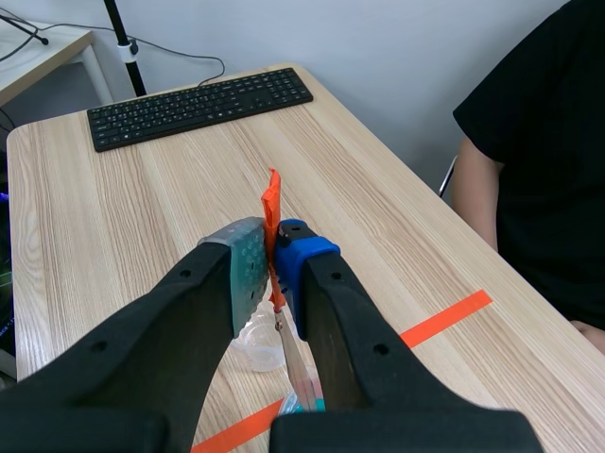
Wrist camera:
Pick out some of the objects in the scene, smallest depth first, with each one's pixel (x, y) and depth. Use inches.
orange tape: [245, 430]; 14.9 in
clear plastic cup: [258, 344]; 17.1 in
black keyboard: [135, 121]; 26.9 in
black metal pole: [113, 14]; 27.5 in
white side table: [67, 45]; 35.1 in

